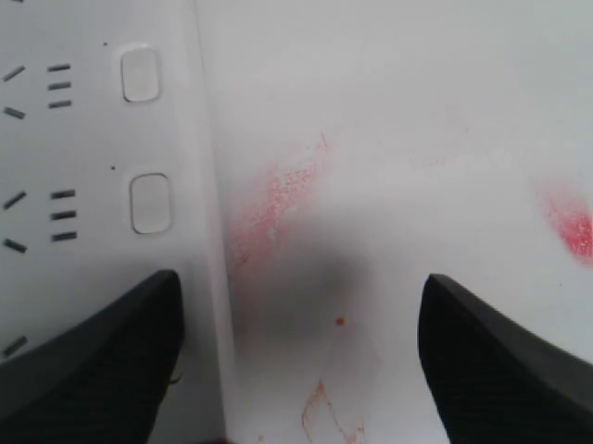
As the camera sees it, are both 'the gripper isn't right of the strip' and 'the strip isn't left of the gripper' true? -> No
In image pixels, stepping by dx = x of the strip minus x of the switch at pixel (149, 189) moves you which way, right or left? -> Left
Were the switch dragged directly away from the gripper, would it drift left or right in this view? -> Left
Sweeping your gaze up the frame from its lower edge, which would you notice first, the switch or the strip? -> The switch
